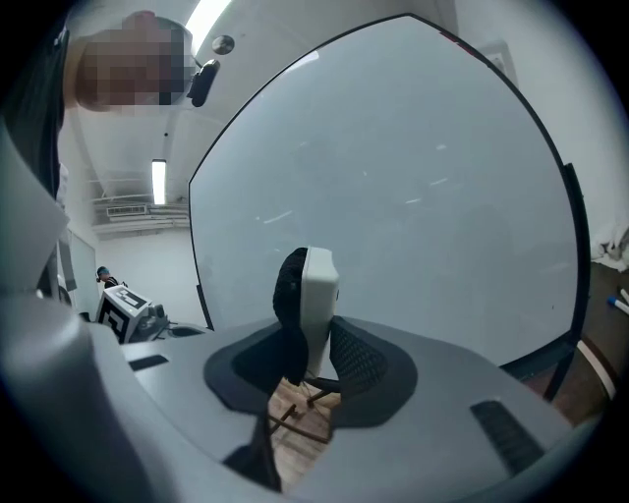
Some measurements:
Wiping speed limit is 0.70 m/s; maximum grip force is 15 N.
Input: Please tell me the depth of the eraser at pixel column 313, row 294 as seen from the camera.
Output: 0.083 m
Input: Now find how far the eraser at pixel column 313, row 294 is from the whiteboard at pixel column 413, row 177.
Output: 0.234 m
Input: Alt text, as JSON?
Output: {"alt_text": "Gripper holding a black and white block in front of a clean whiteboard"}
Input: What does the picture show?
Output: A fisheye view of a gripper holding a black and white eraser-like block in front of a blank whiteboard, with a person whose face is pixelated at the upper left.
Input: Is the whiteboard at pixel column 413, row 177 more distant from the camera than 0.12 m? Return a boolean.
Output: True
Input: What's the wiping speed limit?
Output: 0.70 m/s
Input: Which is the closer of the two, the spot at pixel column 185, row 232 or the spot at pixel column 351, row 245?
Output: The spot at pixel column 351, row 245
